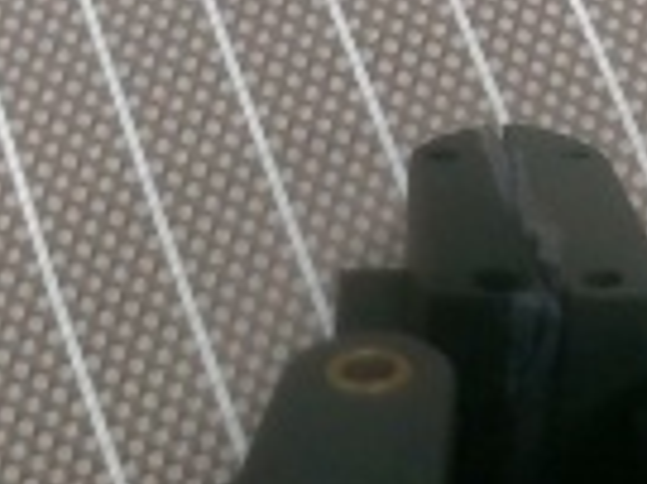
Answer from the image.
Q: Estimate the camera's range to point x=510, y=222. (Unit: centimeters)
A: 9.1 centimeters.
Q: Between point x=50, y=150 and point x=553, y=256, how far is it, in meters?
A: 0.057 meters.
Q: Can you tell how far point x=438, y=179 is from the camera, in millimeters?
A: 98 millimeters.
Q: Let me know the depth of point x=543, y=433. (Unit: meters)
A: 0.084 meters.
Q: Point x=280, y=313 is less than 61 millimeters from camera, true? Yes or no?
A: No.
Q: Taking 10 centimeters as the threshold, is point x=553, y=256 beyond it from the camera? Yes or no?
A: No.
